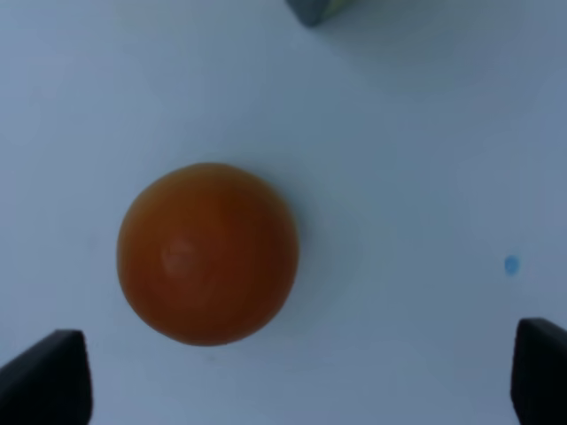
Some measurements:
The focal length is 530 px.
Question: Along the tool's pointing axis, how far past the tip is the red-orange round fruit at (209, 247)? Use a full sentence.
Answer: The approach-axis offset between the TCP and the red-orange round fruit at (209, 247) is 5.8cm.

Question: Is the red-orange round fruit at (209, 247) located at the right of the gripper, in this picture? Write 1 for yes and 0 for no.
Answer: 0

